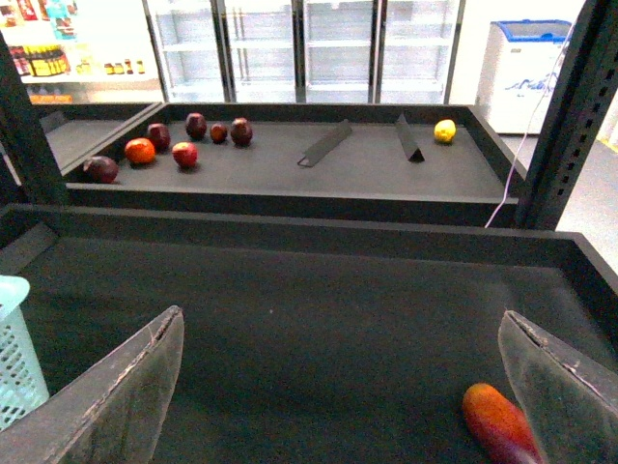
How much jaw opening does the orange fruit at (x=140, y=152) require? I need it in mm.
83 millimeters, roughly.
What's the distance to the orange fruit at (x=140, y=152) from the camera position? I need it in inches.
Depth: 44 inches.
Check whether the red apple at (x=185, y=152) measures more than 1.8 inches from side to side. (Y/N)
Y.
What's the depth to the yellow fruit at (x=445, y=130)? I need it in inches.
I'd estimate 48 inches.
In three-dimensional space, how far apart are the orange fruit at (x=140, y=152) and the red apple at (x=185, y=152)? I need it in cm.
The distance is about 15 centimeters.
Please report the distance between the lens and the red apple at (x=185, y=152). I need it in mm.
Its depth is about 1081 millimeters.
